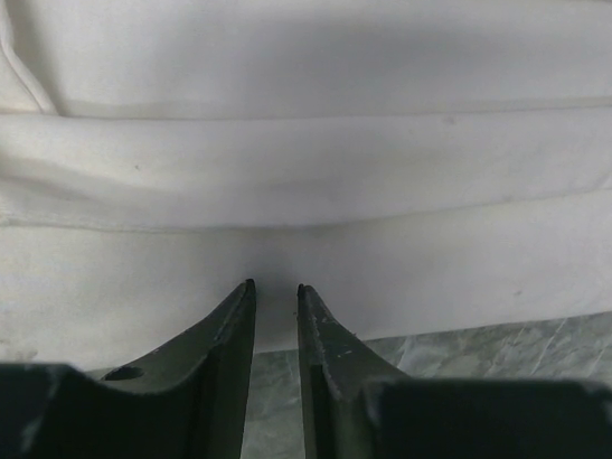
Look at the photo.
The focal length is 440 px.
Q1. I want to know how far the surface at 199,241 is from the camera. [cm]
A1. Estimated at 14.2 centimetres.

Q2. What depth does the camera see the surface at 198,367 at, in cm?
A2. 7.5 centimetres.

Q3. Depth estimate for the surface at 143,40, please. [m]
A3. Close to 0.121 metres.

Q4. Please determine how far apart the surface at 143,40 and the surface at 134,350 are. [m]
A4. Just about 0.099 metres.

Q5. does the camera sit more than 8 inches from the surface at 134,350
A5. no

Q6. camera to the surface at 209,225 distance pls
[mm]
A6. 141 millimetres, roughly.

